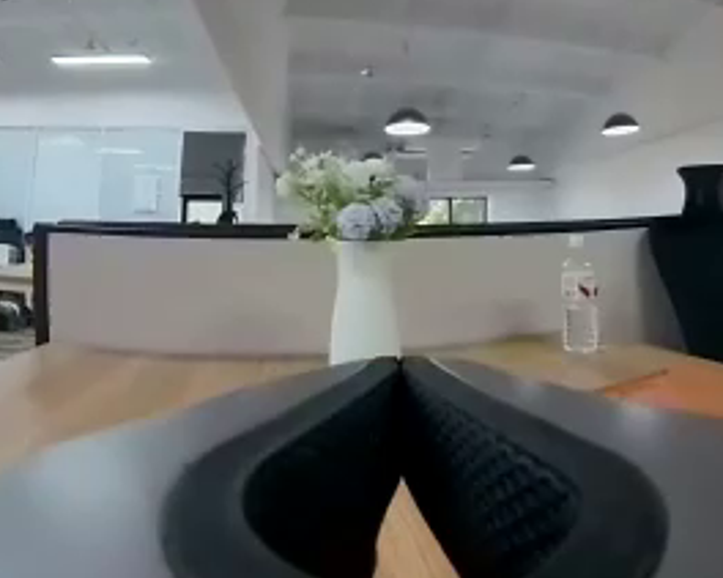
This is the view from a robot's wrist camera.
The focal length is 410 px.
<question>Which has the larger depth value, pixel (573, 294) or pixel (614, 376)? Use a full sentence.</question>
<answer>When pixel (573, 294) and pixel (614, 376) are compared by camera distance, the farther is pixel (573, 294).</answer>
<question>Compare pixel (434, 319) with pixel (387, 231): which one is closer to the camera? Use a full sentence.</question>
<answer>Of pixel (387, 231) and pixel (434, 319), the one nearer the lens is pixel (387, 231).</answer>
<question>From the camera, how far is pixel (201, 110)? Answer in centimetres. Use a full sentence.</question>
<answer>In camera coordinates, pixel (201, 110) has a depth of 462.8 cm.</answer>
